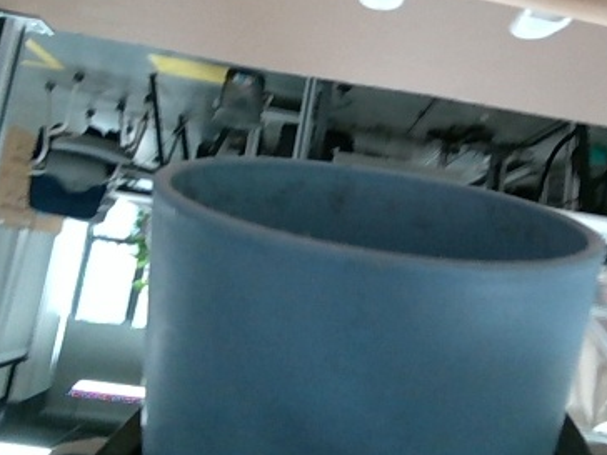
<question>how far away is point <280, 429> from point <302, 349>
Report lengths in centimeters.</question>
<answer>They're about 1.2 cm apart.</answer>
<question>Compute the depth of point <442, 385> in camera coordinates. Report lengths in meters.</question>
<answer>That's 0.084 m.</answer>
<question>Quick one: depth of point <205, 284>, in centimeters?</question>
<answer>About 9.0 cm from the camera.</answer>
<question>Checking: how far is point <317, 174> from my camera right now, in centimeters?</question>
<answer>It's 13.9 cm away.</answer>
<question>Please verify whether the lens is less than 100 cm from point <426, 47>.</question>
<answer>yes</answer>
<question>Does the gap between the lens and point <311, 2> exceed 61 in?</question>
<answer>no</answer>
